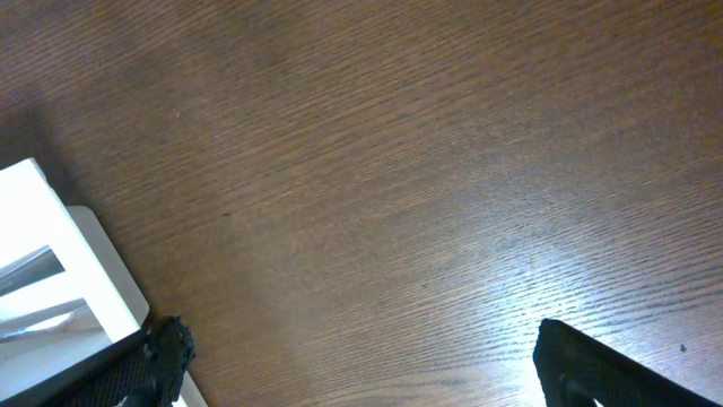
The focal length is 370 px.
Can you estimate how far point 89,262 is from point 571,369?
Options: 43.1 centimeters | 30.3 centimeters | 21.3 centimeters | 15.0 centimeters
21.3 centimeters
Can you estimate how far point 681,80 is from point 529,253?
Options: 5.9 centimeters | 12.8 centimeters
12.8 centimeters
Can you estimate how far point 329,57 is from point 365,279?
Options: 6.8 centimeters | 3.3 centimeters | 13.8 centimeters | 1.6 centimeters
13.8 centimeters
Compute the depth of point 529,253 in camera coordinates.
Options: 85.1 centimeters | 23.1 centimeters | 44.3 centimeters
23.1 centimeters
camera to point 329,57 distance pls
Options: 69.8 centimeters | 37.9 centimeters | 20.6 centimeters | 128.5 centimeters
20.6 centimeters
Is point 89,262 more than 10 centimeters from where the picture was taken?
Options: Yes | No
Yes
